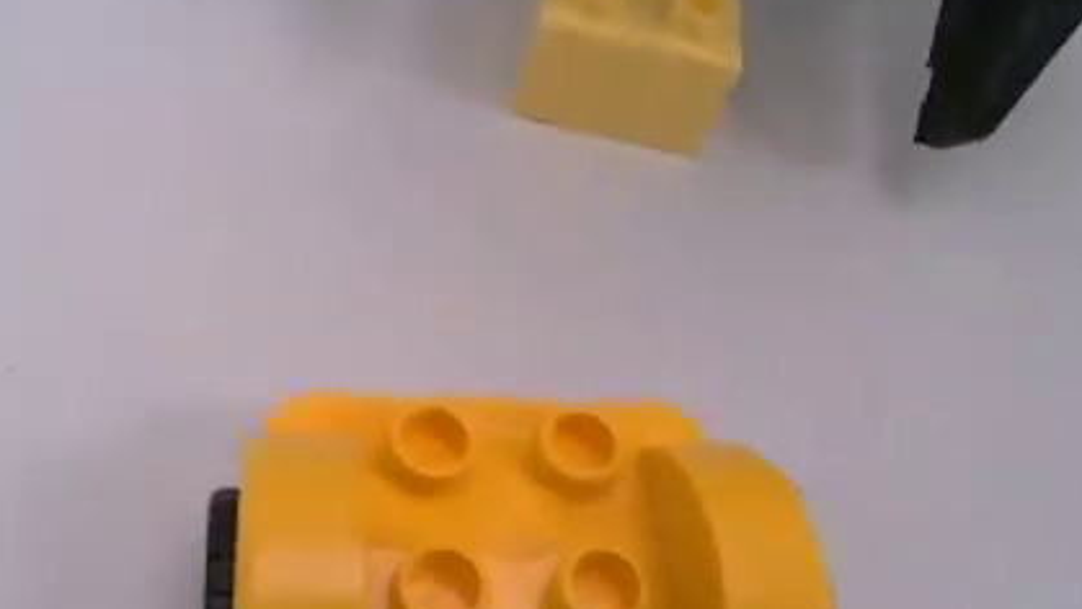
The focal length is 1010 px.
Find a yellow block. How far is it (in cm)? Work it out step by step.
Pixel: (636, 47)
Edges: (542, 4), (740, 53)
Apparent size = √((740 − 542)² + (53 − 4)²) = 204 px
True size ≈ 3.2 cm
Depth = focal length × true size / apparent size = 1010 × 3.2 / 204 = 15.8 cm
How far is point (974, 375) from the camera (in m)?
0.154
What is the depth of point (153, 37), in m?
0.167
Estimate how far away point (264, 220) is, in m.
0.149
